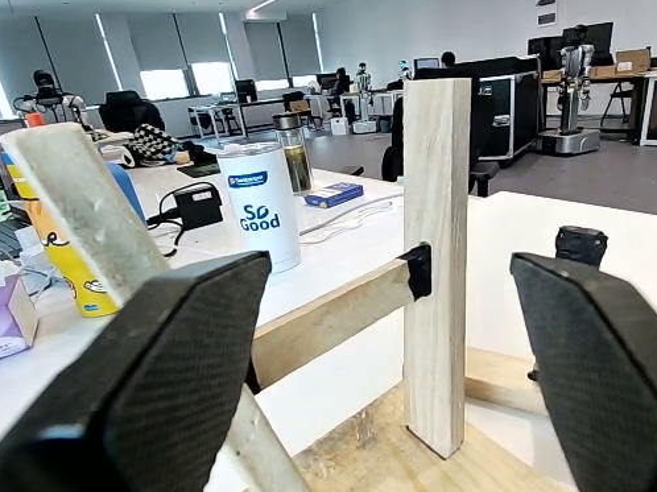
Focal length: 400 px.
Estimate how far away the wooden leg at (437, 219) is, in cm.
23.2
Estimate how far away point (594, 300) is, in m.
0.066
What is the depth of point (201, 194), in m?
0.784
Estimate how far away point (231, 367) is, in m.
0.079
